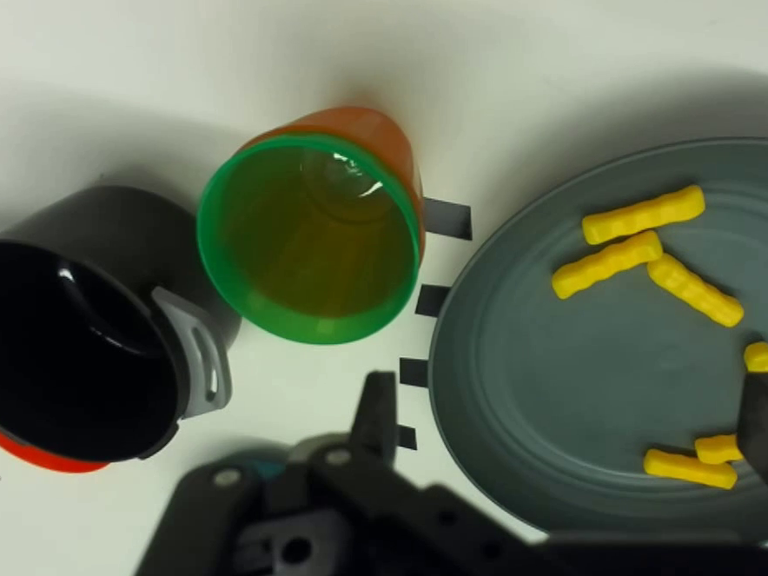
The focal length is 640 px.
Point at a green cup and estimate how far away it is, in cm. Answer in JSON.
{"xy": [334, 328], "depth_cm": 24.9}
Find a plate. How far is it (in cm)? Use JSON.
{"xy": [621, 370], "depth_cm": 34.3}
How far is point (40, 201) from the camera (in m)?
0.329
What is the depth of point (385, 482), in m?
0.106
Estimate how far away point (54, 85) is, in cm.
29.4
